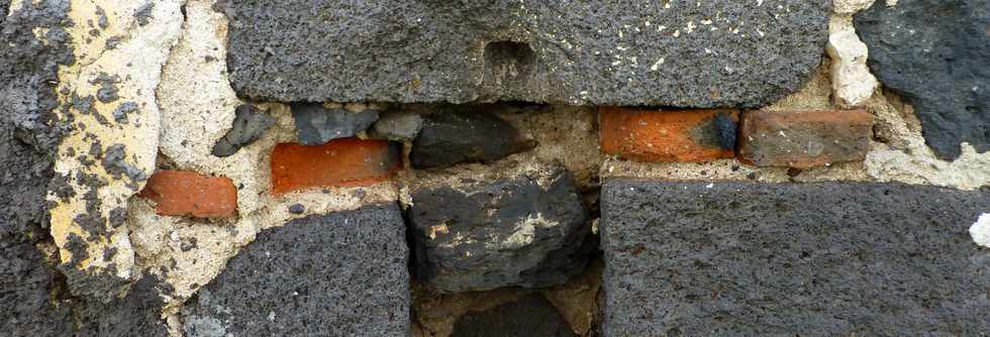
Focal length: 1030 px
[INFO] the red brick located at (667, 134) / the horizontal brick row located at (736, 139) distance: 57mm
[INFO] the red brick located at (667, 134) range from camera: 849mm
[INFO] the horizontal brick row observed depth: 849mm
